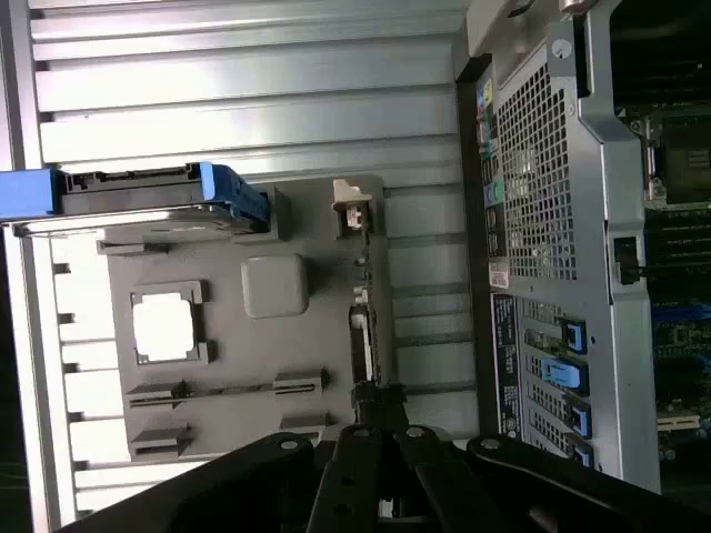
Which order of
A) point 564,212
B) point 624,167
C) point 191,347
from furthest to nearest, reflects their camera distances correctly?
1. point 191,347
2. point 564,212
3. point 624,167

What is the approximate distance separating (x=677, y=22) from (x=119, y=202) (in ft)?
1.266

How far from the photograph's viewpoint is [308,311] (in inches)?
13.29

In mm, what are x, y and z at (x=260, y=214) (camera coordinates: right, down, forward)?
(-59, -36, 277)

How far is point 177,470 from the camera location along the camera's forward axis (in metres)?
0.349

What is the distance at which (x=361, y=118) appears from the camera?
13.43 inches

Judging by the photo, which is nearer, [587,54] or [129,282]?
[587,54]

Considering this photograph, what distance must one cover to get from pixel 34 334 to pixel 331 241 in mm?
253

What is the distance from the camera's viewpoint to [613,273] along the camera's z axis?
0.181 meters

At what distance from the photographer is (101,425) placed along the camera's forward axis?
0.351 metres

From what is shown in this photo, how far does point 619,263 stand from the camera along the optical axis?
181 mm

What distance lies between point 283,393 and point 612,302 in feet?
0.724

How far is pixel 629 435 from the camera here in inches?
7.15

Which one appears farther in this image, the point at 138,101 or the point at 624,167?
the point at 138,101

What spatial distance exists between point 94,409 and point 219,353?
0.119 m

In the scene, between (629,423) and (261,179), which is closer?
(629,423)

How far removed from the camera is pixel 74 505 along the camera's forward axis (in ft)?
1.165

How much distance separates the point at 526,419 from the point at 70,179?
0.311m

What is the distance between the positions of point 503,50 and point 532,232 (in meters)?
0.117

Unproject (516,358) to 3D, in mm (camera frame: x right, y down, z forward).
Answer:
(121, 65, 327)

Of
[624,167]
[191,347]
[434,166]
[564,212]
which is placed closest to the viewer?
[624,167]

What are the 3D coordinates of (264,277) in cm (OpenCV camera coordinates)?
(-4.1, 0.2, 19.9)

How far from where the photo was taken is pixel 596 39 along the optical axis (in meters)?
0.192
